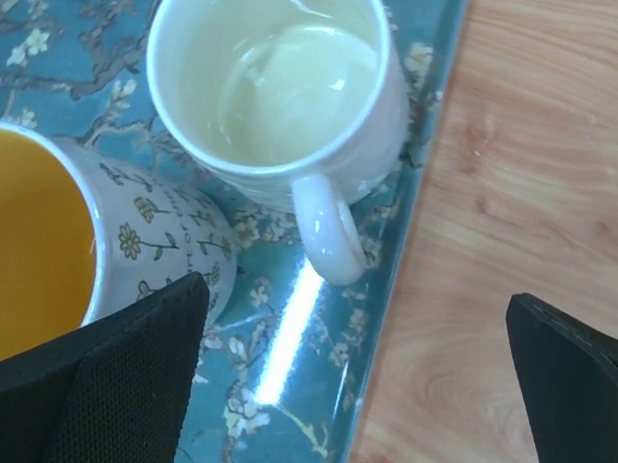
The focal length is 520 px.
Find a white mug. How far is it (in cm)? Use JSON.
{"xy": [213, 16], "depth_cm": 21.1}
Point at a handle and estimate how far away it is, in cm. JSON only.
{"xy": [329, 235], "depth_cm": 19.4}
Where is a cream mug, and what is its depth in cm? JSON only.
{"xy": [18, 234], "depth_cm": 21.3}
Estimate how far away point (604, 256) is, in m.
0.253
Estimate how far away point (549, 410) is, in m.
0.120
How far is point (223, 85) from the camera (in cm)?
25.8
